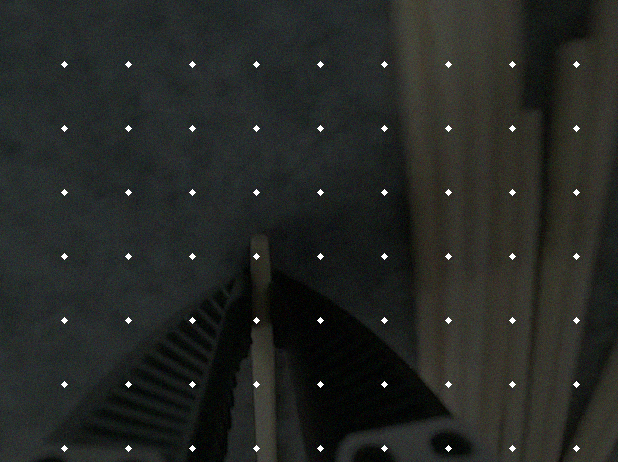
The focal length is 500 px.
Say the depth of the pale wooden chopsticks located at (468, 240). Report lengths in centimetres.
Approximately 11.7 centimetres
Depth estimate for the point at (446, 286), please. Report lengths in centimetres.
Approximately 12.2 centimetres
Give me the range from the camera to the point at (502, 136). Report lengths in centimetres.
Approximately 10.6 centimetres
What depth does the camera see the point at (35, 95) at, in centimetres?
Approximately 9.9 centimetres
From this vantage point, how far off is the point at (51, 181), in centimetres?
Approximately 10.7 centimetres
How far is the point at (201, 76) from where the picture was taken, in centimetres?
Approximately 10.0 centimetres
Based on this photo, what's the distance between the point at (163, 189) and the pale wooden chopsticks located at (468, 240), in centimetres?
Approximately 7.1 centimetres
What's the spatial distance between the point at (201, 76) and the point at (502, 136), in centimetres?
Approximately 6.4 centimetres
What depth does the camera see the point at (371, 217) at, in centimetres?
Approximately 11.6 centimetres
